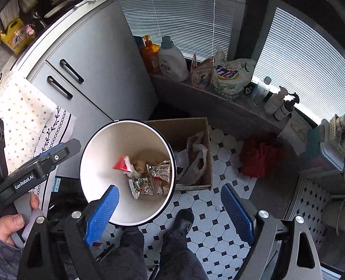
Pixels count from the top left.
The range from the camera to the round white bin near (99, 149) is 34.8 centimetres.
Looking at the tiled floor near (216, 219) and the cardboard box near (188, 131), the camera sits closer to the cardboard box.
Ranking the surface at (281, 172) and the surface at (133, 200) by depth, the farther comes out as the surface at (281, 172).
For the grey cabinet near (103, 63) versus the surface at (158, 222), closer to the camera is the grey cabinet near (103, 63).
